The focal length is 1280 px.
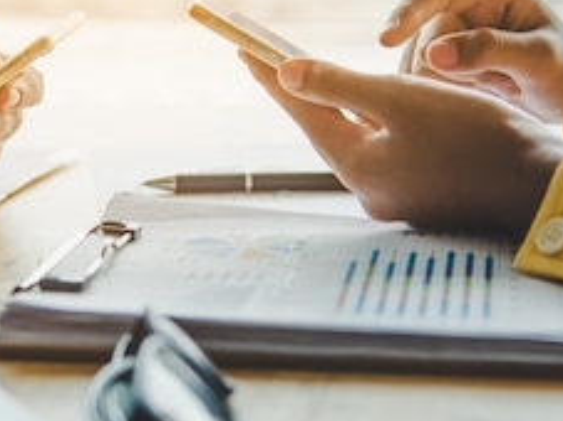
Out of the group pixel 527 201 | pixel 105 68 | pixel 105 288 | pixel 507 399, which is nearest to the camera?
pixel 507 399

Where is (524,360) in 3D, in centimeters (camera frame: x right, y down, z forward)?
(11, 7, 60)

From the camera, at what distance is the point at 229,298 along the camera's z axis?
0.65 meters

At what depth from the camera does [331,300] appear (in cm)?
65

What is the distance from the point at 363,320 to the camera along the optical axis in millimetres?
615

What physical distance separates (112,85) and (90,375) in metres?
3.15

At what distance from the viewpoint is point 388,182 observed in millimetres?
831

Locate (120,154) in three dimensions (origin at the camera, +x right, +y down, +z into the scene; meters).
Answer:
(-0.16, -0.06, 1.26)

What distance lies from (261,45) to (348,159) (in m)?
0.09

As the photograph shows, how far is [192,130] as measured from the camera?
1.81 m

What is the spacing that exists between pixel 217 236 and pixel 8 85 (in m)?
0.30

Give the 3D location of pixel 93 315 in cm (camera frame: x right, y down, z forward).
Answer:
(-9, 5, 60)

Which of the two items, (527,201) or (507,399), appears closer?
(507,399)

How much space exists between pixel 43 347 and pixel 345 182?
12.1 inches

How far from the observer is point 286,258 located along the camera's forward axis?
0.74 metres

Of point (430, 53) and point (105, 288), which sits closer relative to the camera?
point (105, 288)

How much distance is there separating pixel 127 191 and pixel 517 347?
1.28 feet

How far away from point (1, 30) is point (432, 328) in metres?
0.69

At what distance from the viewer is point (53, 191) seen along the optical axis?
1.05 m

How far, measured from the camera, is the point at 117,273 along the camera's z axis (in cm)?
70

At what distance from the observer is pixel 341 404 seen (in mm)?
559

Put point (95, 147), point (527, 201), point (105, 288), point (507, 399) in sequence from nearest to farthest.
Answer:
point (507, 399)
point (105, 288)
point (527, 201)
point (95, 147)
